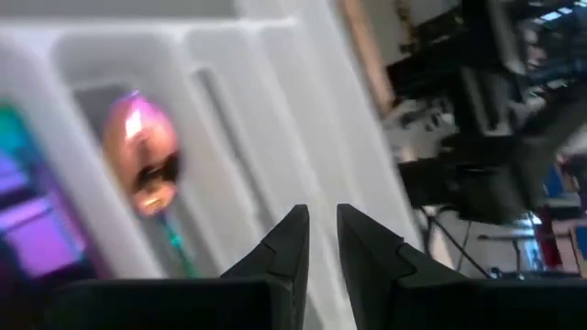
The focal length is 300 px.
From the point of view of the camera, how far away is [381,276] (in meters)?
0.06

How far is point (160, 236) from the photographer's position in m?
0.17

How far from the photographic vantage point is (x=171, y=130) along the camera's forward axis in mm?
162

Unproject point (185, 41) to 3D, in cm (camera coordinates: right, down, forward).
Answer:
(-5.9, -6.8, 15.8)

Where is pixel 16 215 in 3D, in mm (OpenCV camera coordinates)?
(-112, 19, 118)

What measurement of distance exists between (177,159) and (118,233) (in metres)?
0.05

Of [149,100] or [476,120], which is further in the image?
[476,120]

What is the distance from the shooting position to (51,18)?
0.481 feet

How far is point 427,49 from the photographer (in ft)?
2.46

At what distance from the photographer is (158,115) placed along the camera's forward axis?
15.7 cm

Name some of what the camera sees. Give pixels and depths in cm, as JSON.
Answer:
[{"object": "pink spoon", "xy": [142, 160], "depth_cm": 14.7}]

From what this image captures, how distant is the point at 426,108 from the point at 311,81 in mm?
319

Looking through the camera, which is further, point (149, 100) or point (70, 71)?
point (149, 100)

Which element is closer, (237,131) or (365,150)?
(237,131)

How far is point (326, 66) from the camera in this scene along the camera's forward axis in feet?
0.84

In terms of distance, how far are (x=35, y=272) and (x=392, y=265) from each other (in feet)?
0.46

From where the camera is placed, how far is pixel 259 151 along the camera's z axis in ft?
0.72

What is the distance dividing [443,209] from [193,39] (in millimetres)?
316
